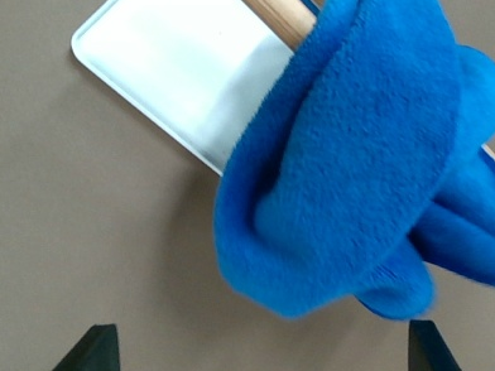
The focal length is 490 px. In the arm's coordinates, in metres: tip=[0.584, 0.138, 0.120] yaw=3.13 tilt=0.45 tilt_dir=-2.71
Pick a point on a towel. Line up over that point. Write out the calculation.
Towel: pixel (361, 178)
Spot straight below the gripper: (191, 277)
Error right in the image ~ 0.031 m
Error up in the image ~ 0.051 m
Image right, in the arm's axes = (cos(yaw), sin(yaw)) = (cos(3.13), sin(3.13)) = (-1.000, 0.012)
Image up, in the arm's axes = (-sin(yaw), cos(yaw)) = (-0.012, -1.000)
Move = error right * image right + error up * image up = 0.031 * (-1.000, 0.012) + 0.051 * (-0.012, -1.000) = (-0.032, -0.051) m
Goal = tip + move = (0.584, 0.138) + (-0.032, -0.051) = (0.552, 0.087) m
Length of the move = sqrt((-0.032)**2 + (-0.051)**2) = 0.060 m
Lined up to begin with (within 0.02 m)? 0.060 >= 0.02, so no
